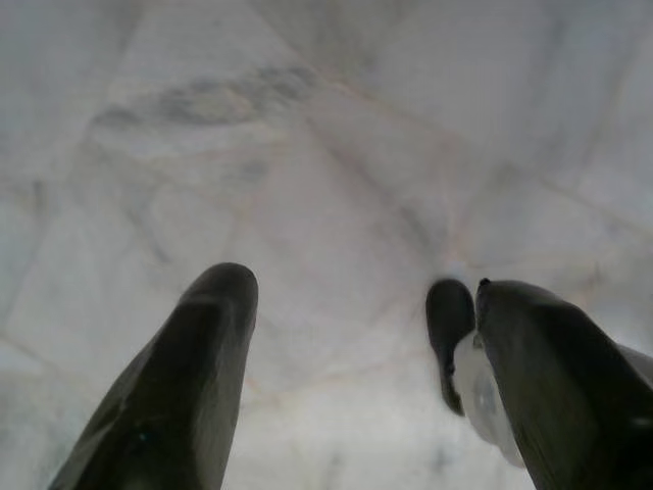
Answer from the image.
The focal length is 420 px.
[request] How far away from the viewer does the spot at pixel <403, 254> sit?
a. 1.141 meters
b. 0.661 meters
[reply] b
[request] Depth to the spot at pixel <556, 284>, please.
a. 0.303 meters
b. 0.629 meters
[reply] b
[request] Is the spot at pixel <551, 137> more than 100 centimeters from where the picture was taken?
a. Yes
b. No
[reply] b
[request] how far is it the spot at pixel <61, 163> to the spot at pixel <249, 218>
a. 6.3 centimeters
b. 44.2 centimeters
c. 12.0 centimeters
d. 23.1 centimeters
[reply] b
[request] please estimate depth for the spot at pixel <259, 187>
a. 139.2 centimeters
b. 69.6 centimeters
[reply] b
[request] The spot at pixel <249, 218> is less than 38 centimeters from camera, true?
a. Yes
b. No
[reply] b
